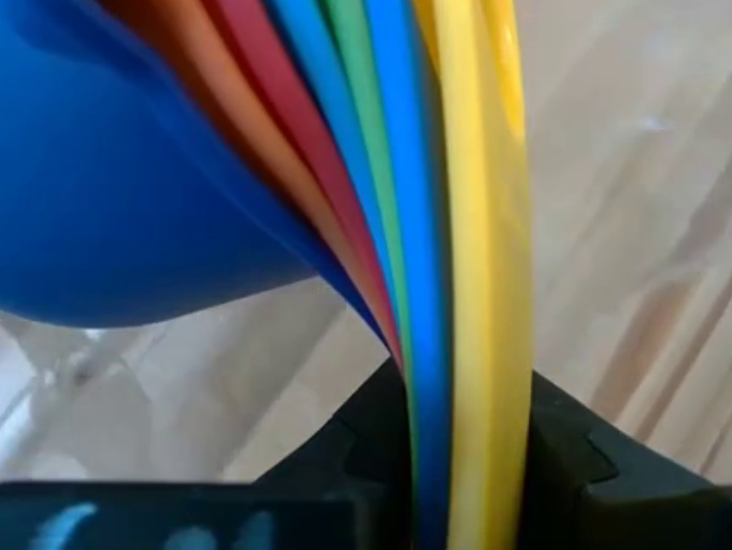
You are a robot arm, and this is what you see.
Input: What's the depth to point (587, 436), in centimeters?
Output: 6.7
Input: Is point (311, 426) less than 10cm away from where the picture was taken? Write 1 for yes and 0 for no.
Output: 0
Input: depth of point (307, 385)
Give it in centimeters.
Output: 19.4
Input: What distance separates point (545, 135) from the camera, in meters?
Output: 0.228
